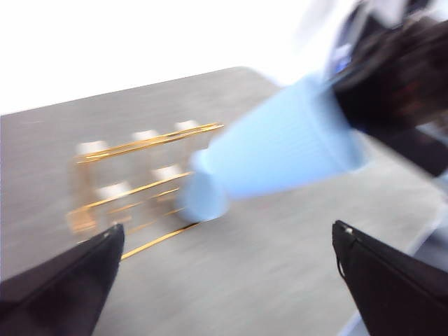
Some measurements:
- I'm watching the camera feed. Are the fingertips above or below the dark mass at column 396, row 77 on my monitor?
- Below.
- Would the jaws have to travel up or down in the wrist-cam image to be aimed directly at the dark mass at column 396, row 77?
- Up.
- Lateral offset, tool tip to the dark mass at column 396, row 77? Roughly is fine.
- Right: 13 cm.
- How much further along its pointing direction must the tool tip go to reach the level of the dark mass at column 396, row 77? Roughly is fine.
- 14 cm.
